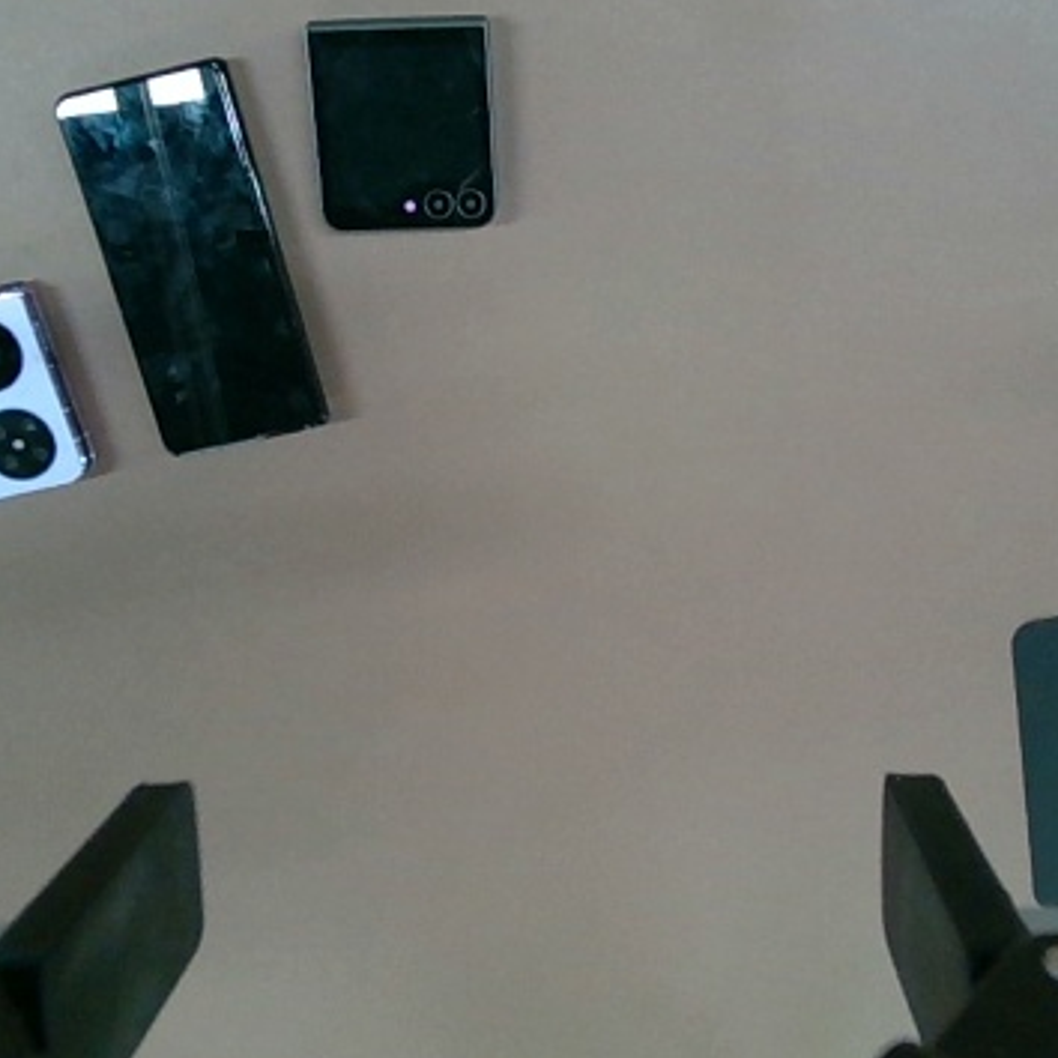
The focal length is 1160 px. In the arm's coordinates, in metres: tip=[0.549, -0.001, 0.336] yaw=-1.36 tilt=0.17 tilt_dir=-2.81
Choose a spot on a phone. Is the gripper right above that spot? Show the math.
Phone: pixel (162, 153)
Going straight down, the gripper lands at: (576, 304)
Error right in the image ~ -0.166 m
Error up in the image ~ 0.068 m
Image right, in the arm's axes = (cos(yaw), sin(yaw)) = (cos(-1.36), sin(-1.36)) = (0.209, -0.978)
Image up, in the arm's axes = (-sin(yaw), cos(yaw)) = (0.978, 0.209)
Move = error right * image right + error up * image up = -0.166 * (0.209, -0.978) + 0.068 * (0.978, 0.209) = (0.032, 0.177) m
Goal = tip + move = (0.549, -0.001) + (0.032, 0.177) = (0.581, 0.176) m
Distance to move = sqrt(0.032**2 + 0.177**2) = 0.180 m
Lined up (within 0.02 m)? 0.180 >= 0.02, so no
